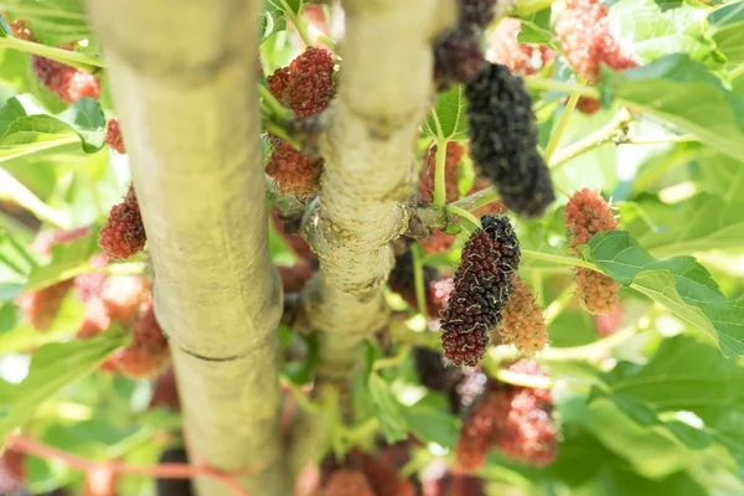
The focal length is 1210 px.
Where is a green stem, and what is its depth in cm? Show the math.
Location: (595, 139)
Opposite edges: (548, 165), (631, 119)
Size in the image = √((631 − 548)² + (165 − 119)²) = 95 px
True size ≈ 2.2 cm
Depth = focal length × true size ÷ size in the image = 1210 × 2.2 ÷ 95 = 28.0 cm
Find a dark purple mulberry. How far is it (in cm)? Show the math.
Location: (507, 140)
Opposite edges: (487, 65), (532, 216)
Size in the image = √((532 − 487)² + (216 − 65)²) = 158 px
True size ≈ 2.7 cm
Depth = focal length × true size ÷ size in the image = 1210 × 2.7 ÷ 158 = 20.7 cm
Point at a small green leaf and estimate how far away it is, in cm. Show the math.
Location: (387, 409)
Opposite edges: (373, 373), (399, 439)
Size in the image = √((399 − 373)² + (439 − 373)²) = 71 px
True size ≈ 1.8 cm
Depth = focal length × true size ÷ size in the image = 1210 × 1.8 ÷ 71 = 30.7 cm
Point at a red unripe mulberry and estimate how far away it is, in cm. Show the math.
Location: (480, 290)
Opposite edges: (456, 365), (502, 217)
Size in the image = √((502 − 456)² + (365 − 217)²) = 155 px
True size ≈ 3.2 cm
Depth = focal length × true size ÷ size in the image = 1210 × 3.2 ÷ 155 = 25.0 cm
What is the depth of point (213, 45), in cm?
18.7
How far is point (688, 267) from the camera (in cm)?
26.1
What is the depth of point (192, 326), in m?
0.259
